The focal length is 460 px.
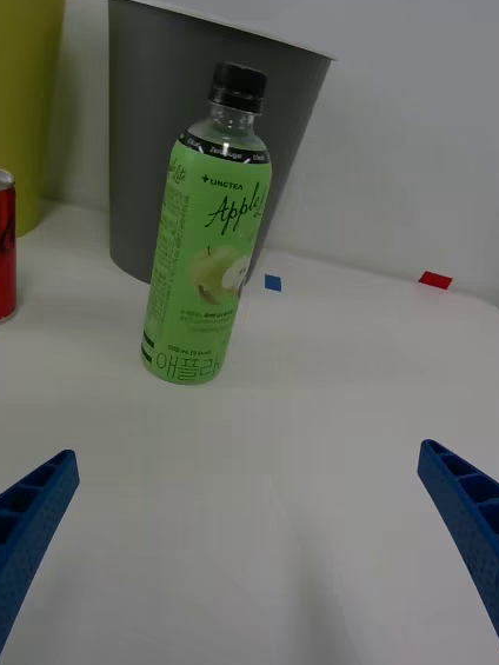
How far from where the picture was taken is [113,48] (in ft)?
1.21

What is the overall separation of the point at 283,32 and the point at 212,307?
348mm

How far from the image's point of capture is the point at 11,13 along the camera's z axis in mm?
346

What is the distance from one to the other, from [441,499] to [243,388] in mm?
223

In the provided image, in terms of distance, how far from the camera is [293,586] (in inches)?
8.95

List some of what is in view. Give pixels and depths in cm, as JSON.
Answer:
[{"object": "gray bin", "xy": [161, 134], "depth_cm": 36.9}, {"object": "light green bin", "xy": [10, 87], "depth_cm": 37.5}, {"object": "green plastic bottle", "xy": [204, 247], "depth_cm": 27.6}]

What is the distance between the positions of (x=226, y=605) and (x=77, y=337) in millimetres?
220

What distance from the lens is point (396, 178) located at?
0.56 metres

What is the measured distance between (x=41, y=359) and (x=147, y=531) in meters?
0.15

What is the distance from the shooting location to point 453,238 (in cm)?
60.8

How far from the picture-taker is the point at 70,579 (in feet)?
0.67

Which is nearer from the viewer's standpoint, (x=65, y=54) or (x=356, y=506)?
(x=356, y=506)

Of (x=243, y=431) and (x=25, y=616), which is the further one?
(x=243, y=431)

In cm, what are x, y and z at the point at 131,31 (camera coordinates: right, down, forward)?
(-9.0, -22.9, 34.3)

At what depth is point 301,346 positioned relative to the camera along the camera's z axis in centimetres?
42.2

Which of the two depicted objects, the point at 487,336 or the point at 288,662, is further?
the point at 487,336

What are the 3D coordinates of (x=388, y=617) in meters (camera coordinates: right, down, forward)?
(0.068, 0.139, 0.226)

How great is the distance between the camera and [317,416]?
34.4 cm
